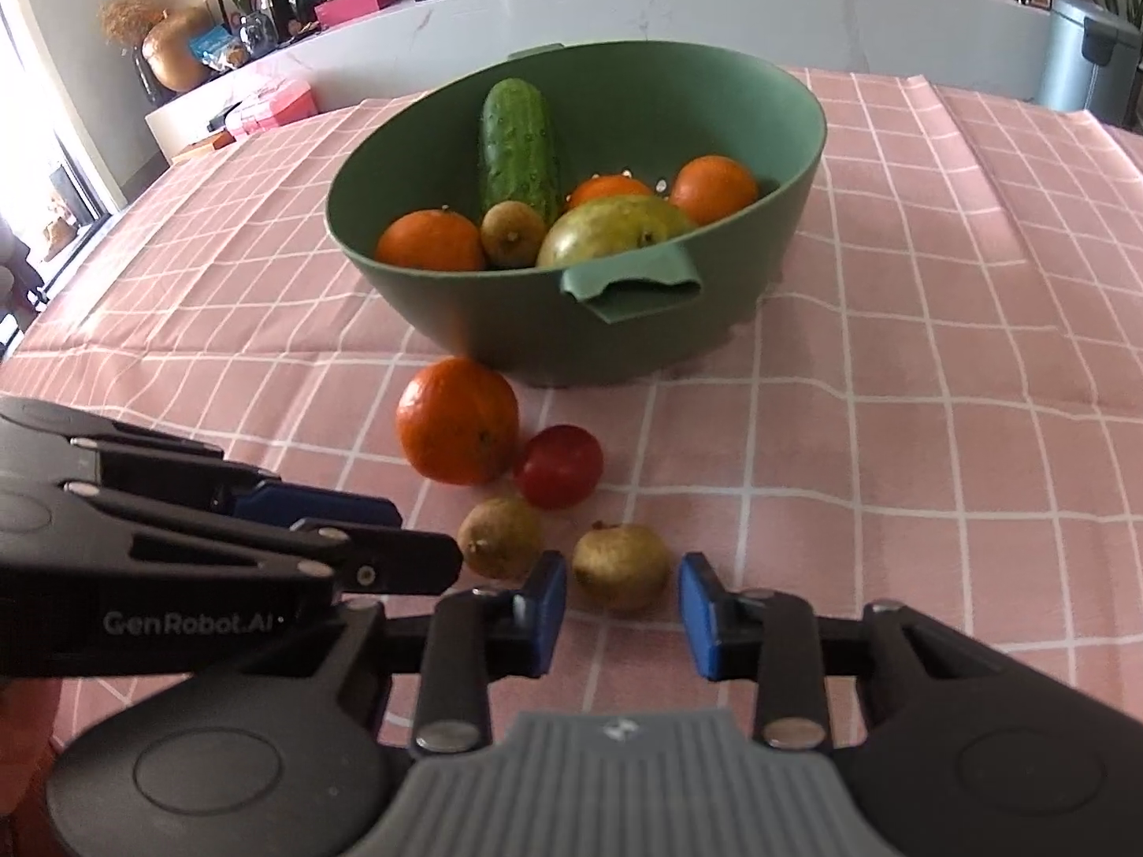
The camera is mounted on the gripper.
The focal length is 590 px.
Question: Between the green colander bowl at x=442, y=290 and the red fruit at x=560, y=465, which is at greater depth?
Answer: I think the red fruit.

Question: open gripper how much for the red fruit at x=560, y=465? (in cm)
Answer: I'd say 2.6 cm.

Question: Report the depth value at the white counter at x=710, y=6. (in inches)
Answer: That's 48.5 in.

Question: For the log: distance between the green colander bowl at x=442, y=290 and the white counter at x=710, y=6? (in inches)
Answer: 60.3 in or so.

